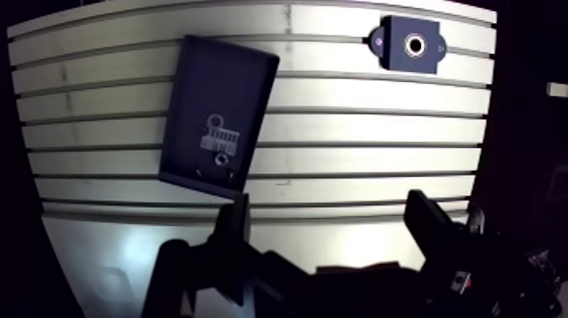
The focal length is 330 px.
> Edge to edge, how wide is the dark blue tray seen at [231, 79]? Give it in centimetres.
12.7 centimetres
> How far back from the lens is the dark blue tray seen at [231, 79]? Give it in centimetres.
42.2 centimetres
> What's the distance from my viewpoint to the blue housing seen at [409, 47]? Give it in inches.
15.1 inches
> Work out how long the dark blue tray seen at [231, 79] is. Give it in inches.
8.2 inches
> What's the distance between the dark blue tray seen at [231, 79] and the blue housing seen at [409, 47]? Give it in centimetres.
24.3 centimetres
